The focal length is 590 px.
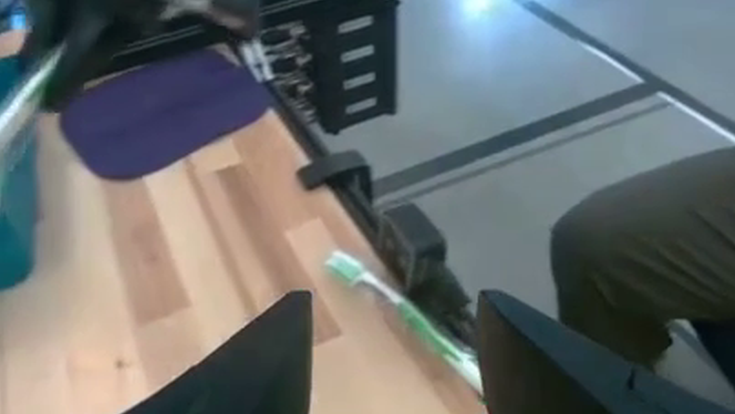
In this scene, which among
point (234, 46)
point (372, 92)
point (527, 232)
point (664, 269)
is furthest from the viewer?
point (527, 232)

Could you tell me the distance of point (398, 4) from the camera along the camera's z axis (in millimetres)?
785

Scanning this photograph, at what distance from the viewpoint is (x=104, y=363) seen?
39.4cm

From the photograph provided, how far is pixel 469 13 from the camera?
2.62 meters

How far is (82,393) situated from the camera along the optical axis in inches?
14.97

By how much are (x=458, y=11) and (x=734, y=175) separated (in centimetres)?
206.0

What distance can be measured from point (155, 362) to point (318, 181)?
7.86 inches

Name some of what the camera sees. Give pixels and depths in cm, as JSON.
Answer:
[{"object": "loose brush", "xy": [413, 318], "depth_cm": 40.0}]

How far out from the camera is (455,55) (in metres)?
2.36

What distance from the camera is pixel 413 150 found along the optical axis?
6.330ft

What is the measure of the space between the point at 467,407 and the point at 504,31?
7.669 feet

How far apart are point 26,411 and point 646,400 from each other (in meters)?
0.41

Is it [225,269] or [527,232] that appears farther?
[527,232]

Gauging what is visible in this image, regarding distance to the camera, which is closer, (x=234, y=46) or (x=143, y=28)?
(x=143, y=28)

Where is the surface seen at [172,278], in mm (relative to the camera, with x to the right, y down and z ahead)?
(-150, 54, 447)

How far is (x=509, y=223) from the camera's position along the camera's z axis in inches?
65.65

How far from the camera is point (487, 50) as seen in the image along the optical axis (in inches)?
93.90

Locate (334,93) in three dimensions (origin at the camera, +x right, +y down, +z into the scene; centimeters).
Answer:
(-4.7, -15.8, 82.7)
